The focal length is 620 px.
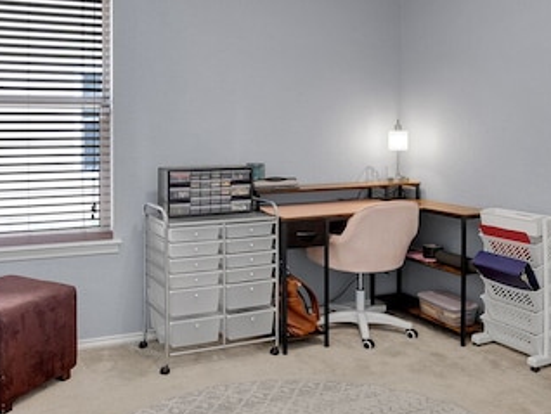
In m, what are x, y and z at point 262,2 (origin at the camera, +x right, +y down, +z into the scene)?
(-0.09, -1.36, 4.01)

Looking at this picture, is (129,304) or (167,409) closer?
(167,409)

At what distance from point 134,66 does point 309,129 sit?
1.30 metres

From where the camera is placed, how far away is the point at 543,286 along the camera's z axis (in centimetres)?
356

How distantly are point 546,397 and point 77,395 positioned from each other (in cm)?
224

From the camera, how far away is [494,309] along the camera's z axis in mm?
3859

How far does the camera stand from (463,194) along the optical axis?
4198mm

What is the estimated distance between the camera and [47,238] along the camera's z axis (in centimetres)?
358

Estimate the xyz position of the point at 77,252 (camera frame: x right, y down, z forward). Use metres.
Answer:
(-1.15, 0.26, 3.57)

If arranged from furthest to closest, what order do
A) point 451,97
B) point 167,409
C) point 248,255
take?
point 451,97 > point 248,255 > point 167,409

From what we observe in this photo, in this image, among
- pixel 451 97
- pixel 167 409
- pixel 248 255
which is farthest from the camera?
pixel 451 97

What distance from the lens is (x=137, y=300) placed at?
380 cm

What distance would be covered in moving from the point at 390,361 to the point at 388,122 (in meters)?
1.79

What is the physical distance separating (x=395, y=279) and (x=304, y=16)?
6.62 feet

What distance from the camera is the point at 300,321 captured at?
3839 millimetres

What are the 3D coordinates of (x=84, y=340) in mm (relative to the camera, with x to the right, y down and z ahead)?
(-1128, 775, 3682)

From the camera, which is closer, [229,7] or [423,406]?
[423,406]

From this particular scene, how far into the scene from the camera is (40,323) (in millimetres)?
2953

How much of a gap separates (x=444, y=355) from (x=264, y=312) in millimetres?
1037

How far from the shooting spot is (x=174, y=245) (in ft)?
11.1

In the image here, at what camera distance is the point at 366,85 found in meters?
4.48

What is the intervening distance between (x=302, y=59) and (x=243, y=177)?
1052mm

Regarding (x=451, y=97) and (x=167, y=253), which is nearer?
(x=167, y=253)
